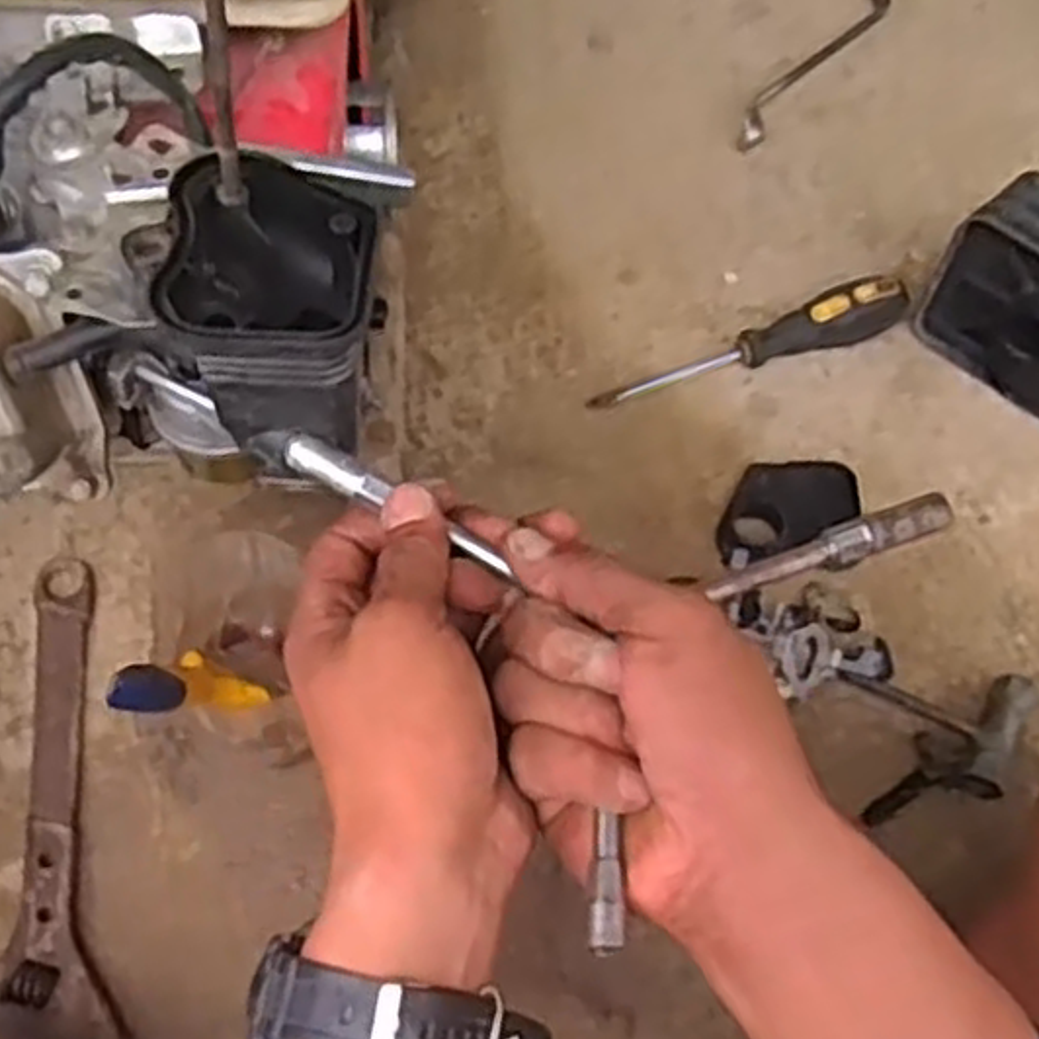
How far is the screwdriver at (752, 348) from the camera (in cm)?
75.8
